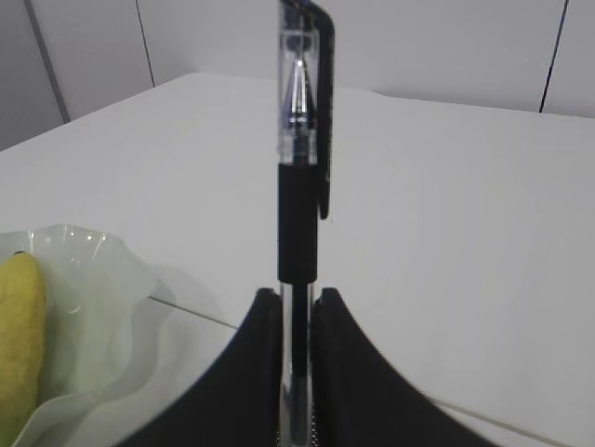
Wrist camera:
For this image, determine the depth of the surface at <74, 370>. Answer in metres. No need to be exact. 0.32 metres
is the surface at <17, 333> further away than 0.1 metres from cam yes
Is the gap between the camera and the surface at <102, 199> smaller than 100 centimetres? yes
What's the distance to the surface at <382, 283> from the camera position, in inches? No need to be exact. 15 inches
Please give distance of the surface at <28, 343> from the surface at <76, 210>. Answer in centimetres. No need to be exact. 24 centimetres
